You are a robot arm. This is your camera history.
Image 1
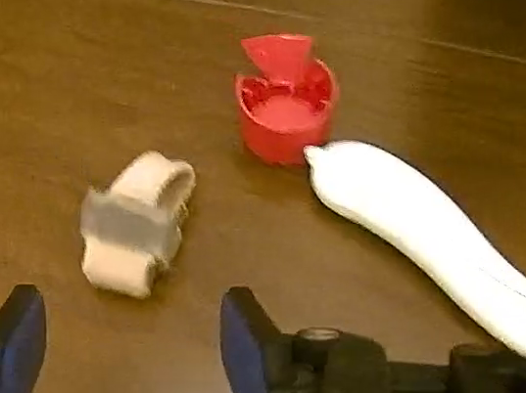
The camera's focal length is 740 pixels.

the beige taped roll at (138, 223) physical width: 3.1 centimetres
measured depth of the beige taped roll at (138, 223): 21.5 centimetres
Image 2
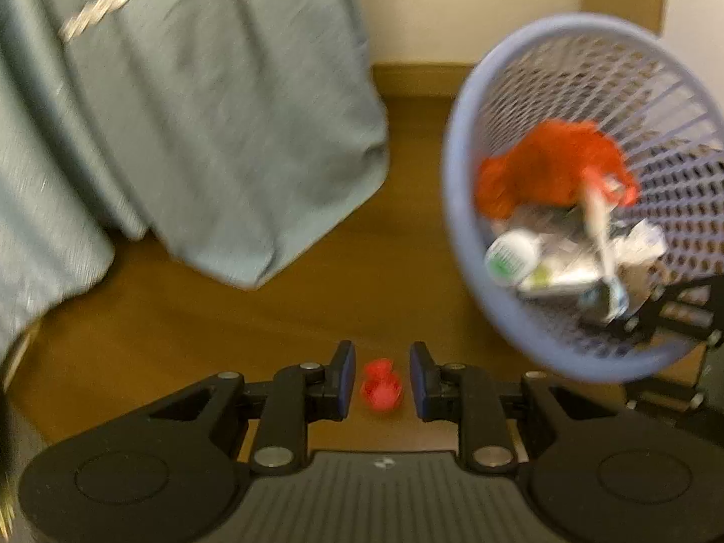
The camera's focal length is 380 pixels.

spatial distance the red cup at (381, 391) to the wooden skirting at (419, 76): 56.9 centimetres
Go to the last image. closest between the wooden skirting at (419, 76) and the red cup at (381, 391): The red cup
